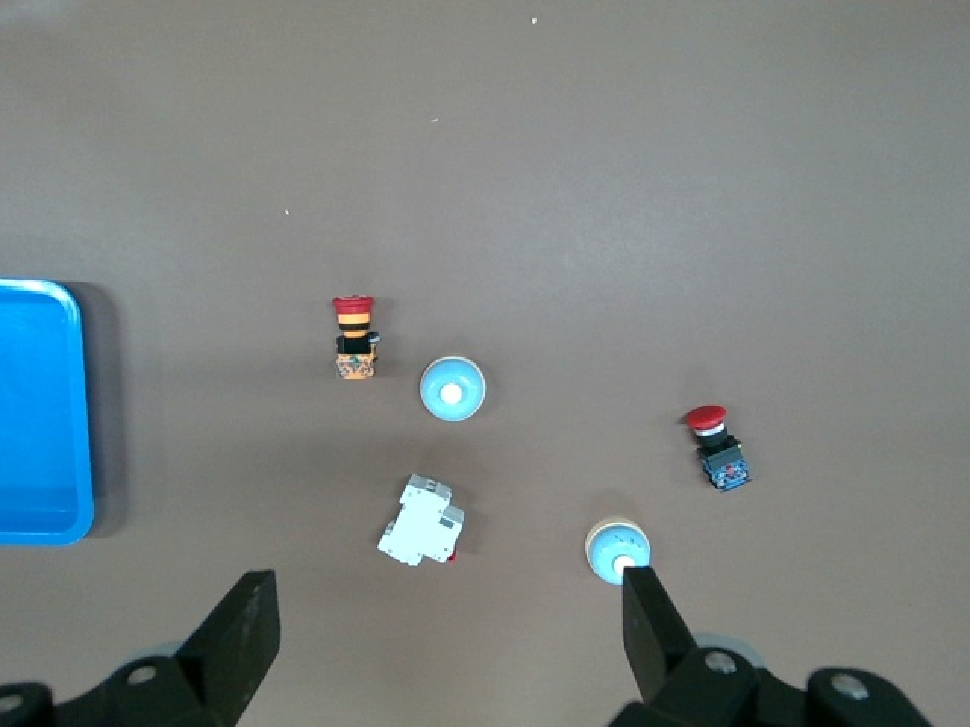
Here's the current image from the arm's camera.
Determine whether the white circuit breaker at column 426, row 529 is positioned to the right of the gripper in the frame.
no
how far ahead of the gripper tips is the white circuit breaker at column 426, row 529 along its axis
approximately 390 millimeters
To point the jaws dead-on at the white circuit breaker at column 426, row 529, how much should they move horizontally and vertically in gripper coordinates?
45 millimeters left, 144 millimeters down
